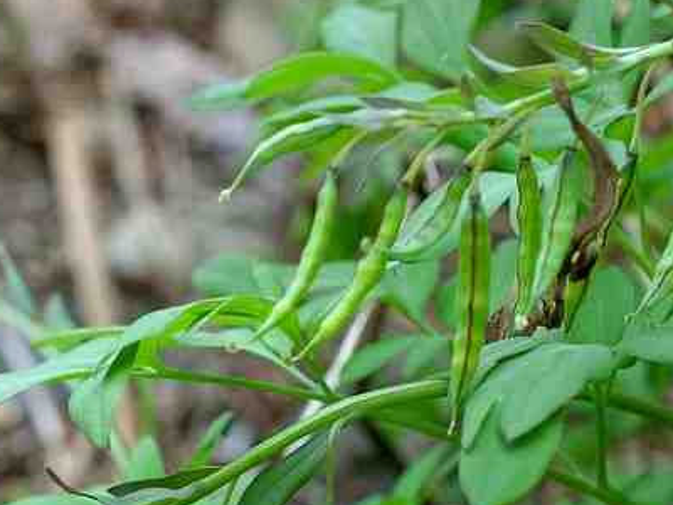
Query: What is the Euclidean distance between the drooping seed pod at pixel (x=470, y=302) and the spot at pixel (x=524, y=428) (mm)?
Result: 14 mm
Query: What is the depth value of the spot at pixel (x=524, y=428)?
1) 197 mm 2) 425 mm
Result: 1
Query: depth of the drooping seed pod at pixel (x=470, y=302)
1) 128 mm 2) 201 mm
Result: 2
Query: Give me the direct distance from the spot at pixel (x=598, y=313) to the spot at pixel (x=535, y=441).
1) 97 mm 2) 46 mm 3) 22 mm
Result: 3
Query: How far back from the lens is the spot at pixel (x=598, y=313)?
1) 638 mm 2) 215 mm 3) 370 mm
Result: 2
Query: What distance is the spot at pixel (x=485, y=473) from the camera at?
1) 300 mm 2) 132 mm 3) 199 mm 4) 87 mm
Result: 3
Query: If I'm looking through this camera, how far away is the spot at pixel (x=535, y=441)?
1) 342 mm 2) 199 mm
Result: 2
